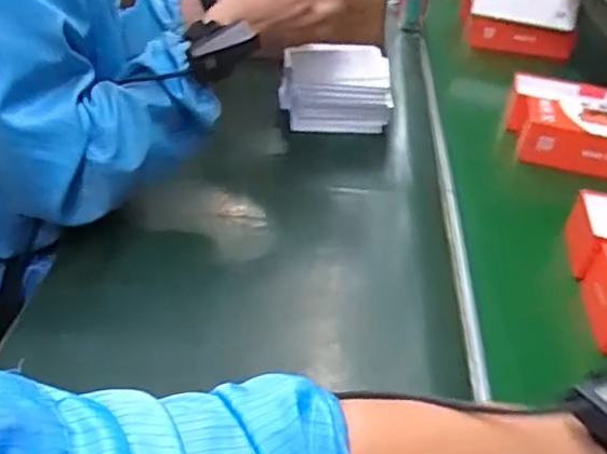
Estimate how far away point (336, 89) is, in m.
0.844
